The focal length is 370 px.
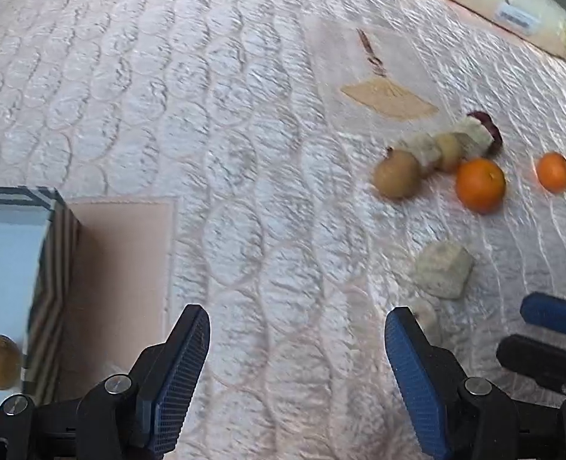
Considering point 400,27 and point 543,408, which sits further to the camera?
point 400,27

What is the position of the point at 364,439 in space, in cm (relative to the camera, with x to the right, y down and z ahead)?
(3.8, 9.9, 15.1)

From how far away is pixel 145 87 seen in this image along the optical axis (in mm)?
215

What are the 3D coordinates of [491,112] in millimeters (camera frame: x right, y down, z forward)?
(177, -100, 267)

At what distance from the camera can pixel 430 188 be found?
0.716 feet

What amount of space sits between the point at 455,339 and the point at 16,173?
271mm

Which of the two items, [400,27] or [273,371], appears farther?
[400,27]

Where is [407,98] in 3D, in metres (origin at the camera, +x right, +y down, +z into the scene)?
(0.092, -0.098, 0.252)

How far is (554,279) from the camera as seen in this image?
0.680ft

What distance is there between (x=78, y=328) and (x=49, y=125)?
5.13 inches

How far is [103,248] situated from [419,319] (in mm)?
166

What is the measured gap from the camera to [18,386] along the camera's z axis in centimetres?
13.0

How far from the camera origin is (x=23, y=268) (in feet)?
0.507

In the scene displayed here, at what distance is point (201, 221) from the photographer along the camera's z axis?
0.184 m

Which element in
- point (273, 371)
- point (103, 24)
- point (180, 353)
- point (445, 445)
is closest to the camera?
point (445, 445)

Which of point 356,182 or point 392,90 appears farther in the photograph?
point 392,90

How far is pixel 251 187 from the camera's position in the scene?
0.650 feet

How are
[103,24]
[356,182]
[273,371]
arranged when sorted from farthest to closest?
1. [103,24]
2. [356,182]
3. [273,371]

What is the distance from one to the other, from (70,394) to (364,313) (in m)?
0.149

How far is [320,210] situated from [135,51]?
17.7 cm

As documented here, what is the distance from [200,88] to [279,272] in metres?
0.130

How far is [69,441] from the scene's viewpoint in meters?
0.062

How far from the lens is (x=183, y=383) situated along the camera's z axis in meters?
0.089
